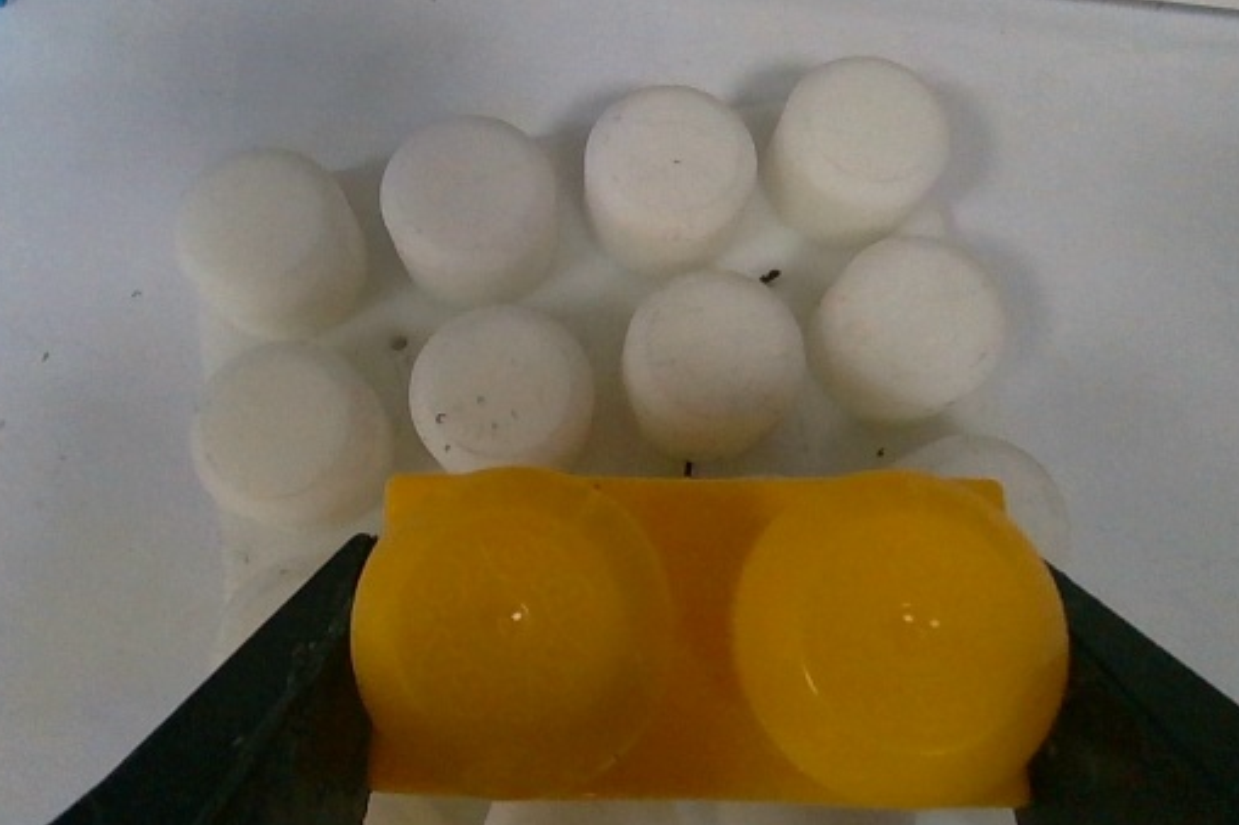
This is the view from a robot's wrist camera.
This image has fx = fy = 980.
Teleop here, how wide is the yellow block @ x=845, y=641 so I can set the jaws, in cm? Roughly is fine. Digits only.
3
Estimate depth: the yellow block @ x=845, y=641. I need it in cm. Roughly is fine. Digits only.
7
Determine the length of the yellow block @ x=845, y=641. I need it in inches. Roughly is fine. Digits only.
2
